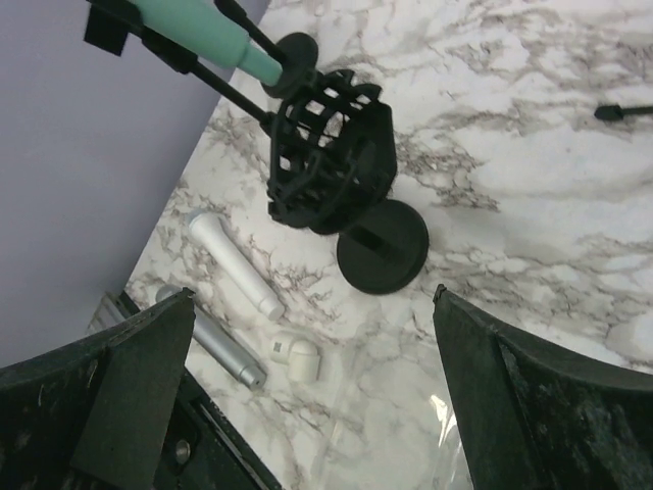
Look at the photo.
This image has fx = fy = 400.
What is the distance between the camera and pixel x=261, y=86 (mm)? A rough figure will do. Number only.
=> 653
Kindly provide the distance between pixel x=72, y=33 and pixel x=261, y=86. Report lengths in mm. A rough figure will do. Number only.
=> 280
Estimate the camera's range to pixel x=406, y=346. Report lengths in mm. A rough figure will do. Number only.
=> 411
How far away from the viewer does pixel x=247, y=242 sit (mm)? A rough figure will do. Number only.
=> 586
What's the length of the vector from pixel x=247, y=242 to pixel x=635, y=37 (mm)? A rough figure will do. Number only.
=> 495
How far does pixel x=72, y=33 lie from the point of view of this shot (mm)? A rough figure will do. Number only.
=> 582
please estimate depth for pixel x=548, y=365
Report lengths in mm. A rough figure will do. Number only.
=> 78
How far is pixel x=635, y=37 from where the picture was taken (mm)? A rough figure will do. Number only.
=> 366
